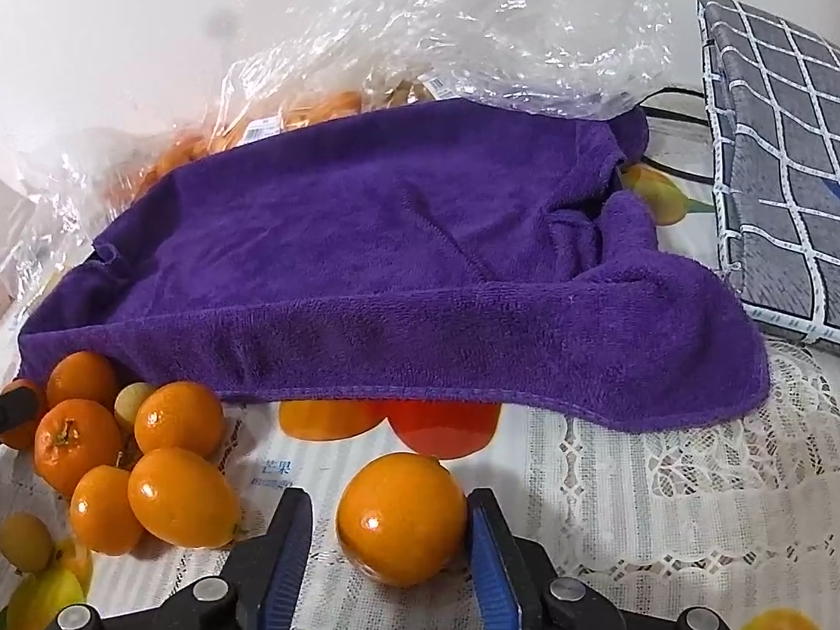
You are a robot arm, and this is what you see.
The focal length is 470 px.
Grasp planning: width of the small orange seen at column 399, row 517? Roughly is fine.
30 mm
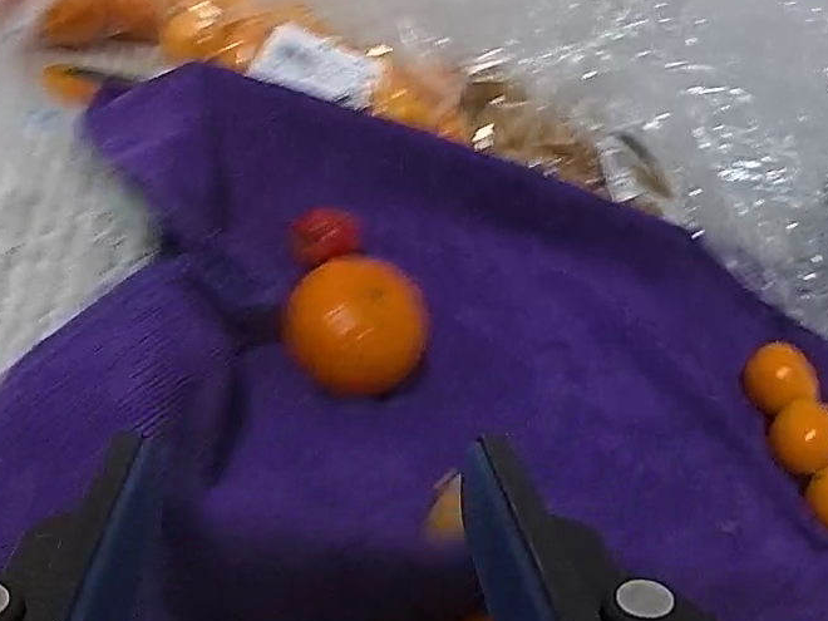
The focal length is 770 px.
Grasp planning: width of the orange seen at column 355, row 321? Roughly is fine.
42 mm
